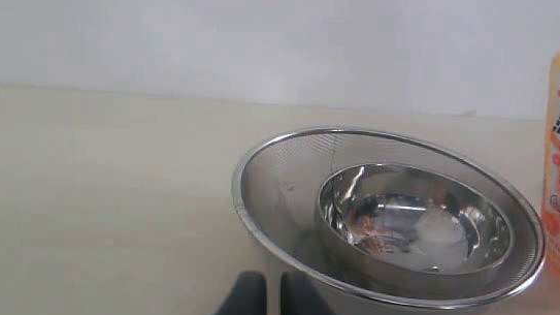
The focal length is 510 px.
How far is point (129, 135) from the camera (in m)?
0.565
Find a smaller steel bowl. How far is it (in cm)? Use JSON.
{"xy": [407, 231], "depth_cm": 31.7}
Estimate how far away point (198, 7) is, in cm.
61.3
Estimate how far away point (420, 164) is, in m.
0.351
